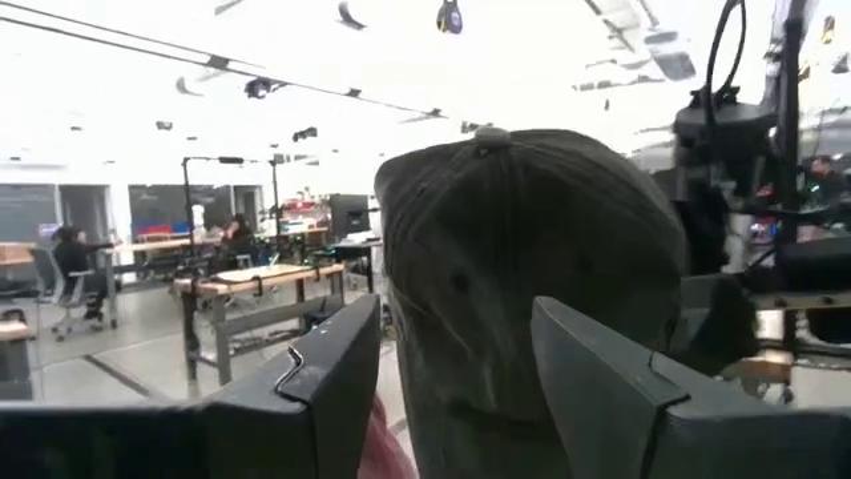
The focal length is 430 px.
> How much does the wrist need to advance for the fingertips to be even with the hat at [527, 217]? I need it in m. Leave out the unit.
0.064
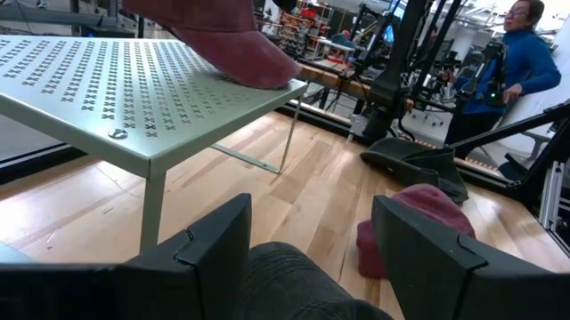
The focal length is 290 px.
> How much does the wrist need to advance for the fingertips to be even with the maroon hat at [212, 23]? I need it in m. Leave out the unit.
0.238
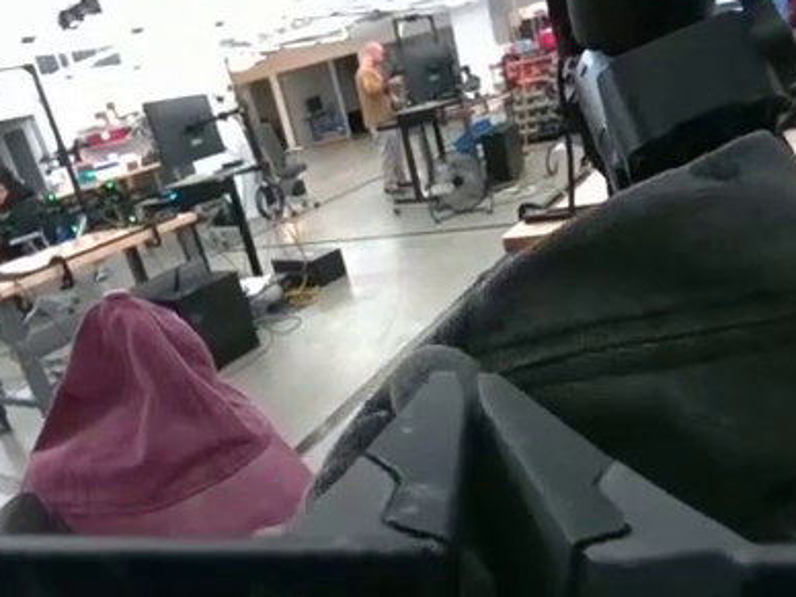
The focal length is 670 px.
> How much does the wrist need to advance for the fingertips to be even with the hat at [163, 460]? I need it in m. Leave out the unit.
0.250
